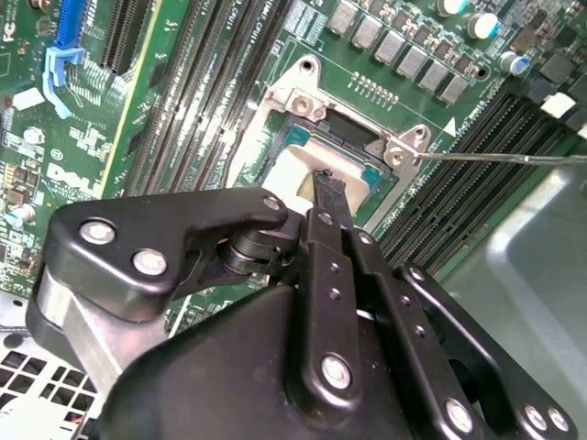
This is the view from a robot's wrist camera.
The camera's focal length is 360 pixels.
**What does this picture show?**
It shows a black mechanical gripper held over a green computer motherboard, with its fingertips near the processor socket.

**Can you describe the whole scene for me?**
A green computer motherboard fills much of the view, with long dark slots on both sides of a metal-framed processor socket. A black jointed gripper with silver fasteners reaches in from the bottom toward the socket. A smooth grey surface is at the right, and a white grid with square holes is at the lower left.

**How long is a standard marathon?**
About 42.2 kilometres, or 26.2 miles.

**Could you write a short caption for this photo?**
A black robotic gripper reaches toward the processor socket on a green circuit board.

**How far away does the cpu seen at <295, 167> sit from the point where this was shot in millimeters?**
Approximately 158 mm.

